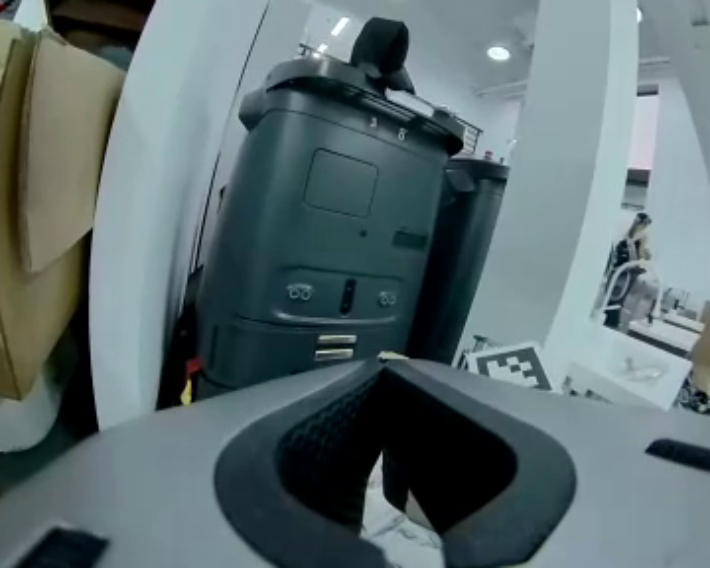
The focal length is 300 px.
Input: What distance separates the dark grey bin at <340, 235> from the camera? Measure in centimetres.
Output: Roughly 65.7 cm from the viewpoint.
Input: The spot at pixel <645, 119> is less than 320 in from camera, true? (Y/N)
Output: Y.
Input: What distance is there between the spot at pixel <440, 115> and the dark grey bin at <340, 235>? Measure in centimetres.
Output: 37.1 cm or so.
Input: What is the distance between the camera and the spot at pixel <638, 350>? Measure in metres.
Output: I'd estimate 0.964 m.
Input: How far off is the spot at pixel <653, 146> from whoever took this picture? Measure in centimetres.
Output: The depth is 344.7 cm.
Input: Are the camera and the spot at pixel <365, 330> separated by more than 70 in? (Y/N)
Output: N.
